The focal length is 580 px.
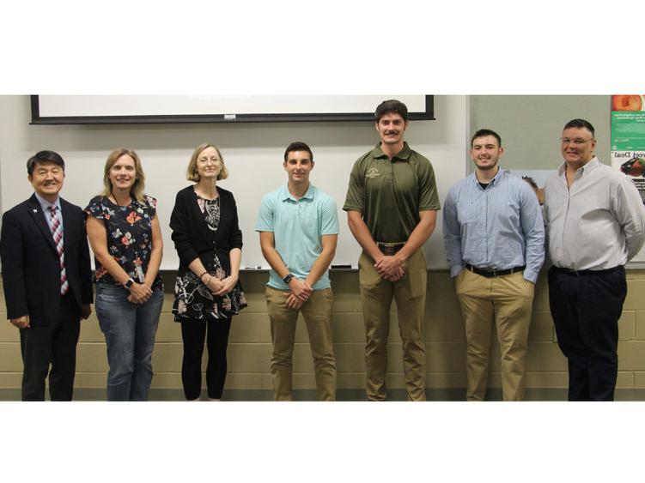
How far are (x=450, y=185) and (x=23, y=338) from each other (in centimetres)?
262

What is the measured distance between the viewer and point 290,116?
143 inches

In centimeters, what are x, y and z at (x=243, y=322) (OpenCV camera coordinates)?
(-52, 53, 380)

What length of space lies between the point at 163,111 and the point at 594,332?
9.49 feet

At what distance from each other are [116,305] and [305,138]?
154cm

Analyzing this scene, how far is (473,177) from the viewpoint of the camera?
3432 millimetres

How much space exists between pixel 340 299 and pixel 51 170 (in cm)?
187

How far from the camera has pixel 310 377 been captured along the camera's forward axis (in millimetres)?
3801

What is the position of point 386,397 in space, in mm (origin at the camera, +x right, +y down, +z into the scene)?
(404, 995, 3666)

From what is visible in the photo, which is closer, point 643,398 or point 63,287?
point 63,287

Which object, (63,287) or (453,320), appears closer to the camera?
(63,287)

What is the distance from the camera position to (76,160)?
3748 millimetres

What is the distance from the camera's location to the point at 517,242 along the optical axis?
334 centimetres

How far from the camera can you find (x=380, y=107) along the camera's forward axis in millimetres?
3355

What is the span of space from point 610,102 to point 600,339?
59.5 inches

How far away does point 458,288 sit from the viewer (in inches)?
137

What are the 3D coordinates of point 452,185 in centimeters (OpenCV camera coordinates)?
(82, -35, 364)

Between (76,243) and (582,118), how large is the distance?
10.3 ft

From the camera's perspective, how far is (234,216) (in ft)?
11.1

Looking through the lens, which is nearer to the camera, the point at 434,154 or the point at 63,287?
the point at 63,287

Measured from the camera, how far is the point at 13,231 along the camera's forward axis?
294cm
